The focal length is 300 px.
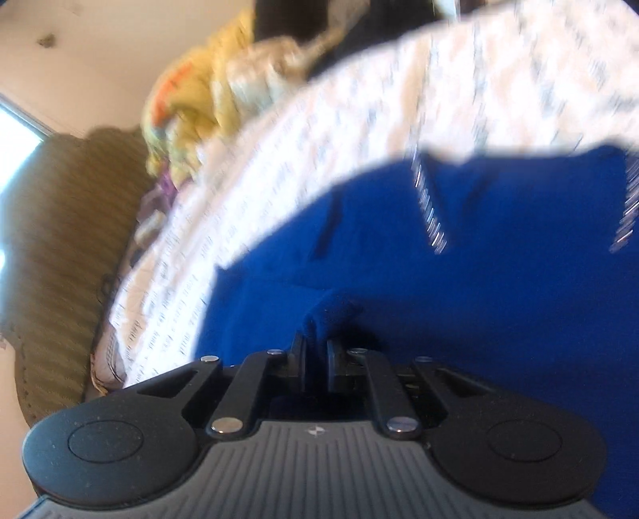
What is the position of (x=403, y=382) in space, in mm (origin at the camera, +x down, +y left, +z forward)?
(34, -26, 81)

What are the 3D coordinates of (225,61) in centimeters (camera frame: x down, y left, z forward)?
(-51.4, 22.7, 58.6)

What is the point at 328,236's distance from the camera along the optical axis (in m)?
0.254

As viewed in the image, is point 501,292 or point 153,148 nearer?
point 501,292

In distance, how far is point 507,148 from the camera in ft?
0.564

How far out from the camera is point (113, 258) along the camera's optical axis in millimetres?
1129

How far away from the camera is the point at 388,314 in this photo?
0.576 ft

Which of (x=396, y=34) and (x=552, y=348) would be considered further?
(x=396, y=34)

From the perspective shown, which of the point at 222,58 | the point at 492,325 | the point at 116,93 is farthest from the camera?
the point at 116,93

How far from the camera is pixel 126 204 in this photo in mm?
1254

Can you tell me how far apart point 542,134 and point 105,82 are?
2465mm

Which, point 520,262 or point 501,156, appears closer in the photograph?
point 520,262

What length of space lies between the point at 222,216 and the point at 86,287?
3.302 feet

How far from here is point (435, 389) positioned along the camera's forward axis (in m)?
0.069

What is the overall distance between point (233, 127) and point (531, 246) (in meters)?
0.686

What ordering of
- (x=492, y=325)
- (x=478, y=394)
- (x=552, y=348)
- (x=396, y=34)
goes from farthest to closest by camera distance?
(x=396, y=34)
(x=492, y=325)
(x=552, y=348)
(x=478, y=394)

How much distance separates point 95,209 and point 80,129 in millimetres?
1024

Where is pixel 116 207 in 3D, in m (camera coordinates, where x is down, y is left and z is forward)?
(-0.299, 0.989, 1.210)

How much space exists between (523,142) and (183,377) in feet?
0.794

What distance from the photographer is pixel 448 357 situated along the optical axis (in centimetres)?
14.6

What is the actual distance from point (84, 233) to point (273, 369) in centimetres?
143.3

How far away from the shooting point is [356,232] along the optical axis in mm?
234

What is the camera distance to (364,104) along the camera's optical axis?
32.6cm
